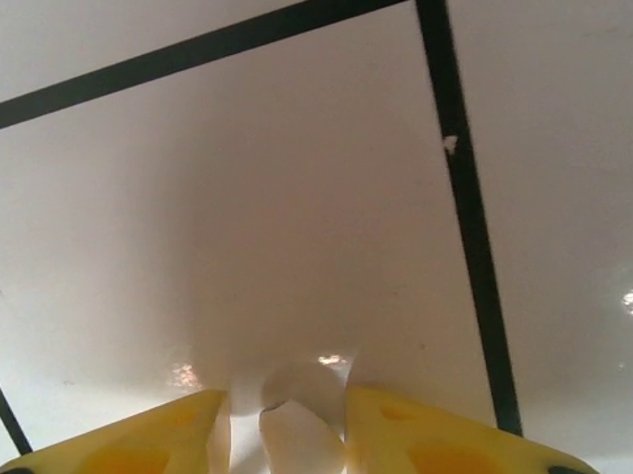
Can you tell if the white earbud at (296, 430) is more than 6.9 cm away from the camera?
Yes
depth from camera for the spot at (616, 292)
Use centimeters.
From where the picture was taken, the spot at (616, 292) is about 8.0 cm away.
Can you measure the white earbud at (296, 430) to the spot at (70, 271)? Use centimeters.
Going straight from the white earbud at (296, 430) to the spot at (70, 271) covers 5.0 cm.
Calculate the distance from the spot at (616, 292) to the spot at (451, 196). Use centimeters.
The distance from the spot at (616, 292) to the spot at (451, 196) is 2.8 cm.
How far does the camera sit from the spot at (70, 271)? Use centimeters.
Seen from the camera, the spot at (70, 271) lies at a depth of 9.1 cm.
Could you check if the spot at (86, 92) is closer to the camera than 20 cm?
Yes
